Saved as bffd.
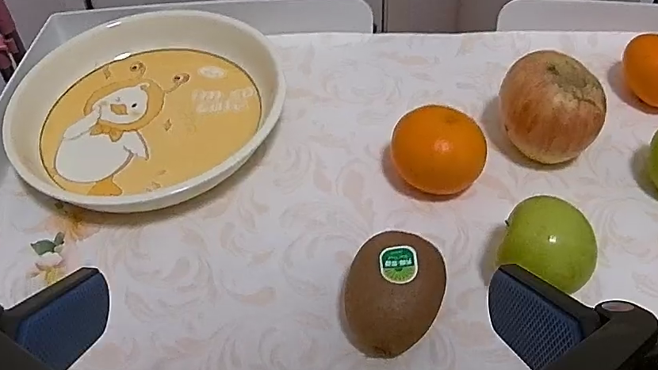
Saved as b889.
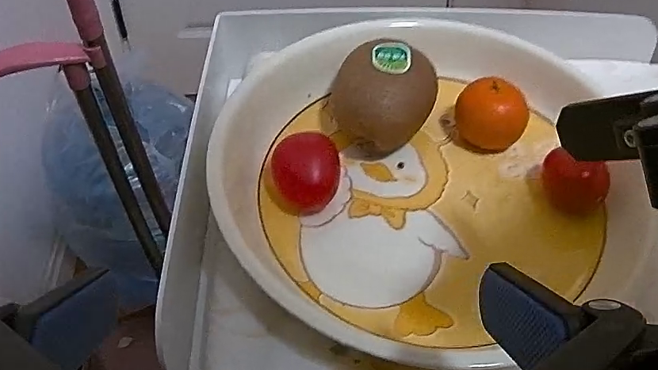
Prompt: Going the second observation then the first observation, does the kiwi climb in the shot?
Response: no

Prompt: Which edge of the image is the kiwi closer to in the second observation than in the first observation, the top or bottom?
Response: top

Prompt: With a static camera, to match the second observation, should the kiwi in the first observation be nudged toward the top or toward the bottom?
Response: toward the top

